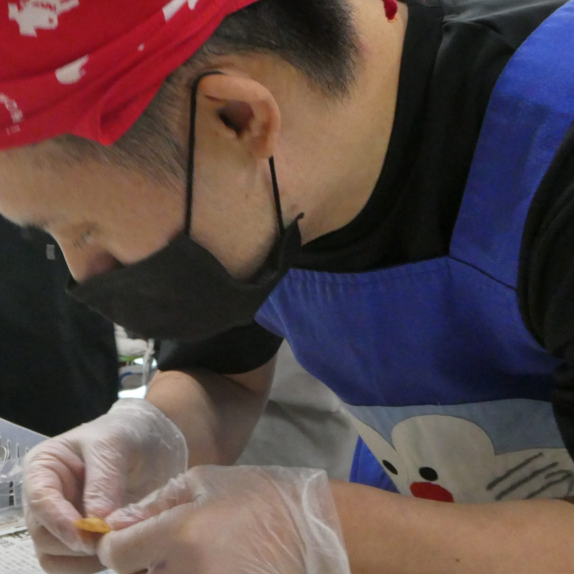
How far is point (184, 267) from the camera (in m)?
0.491
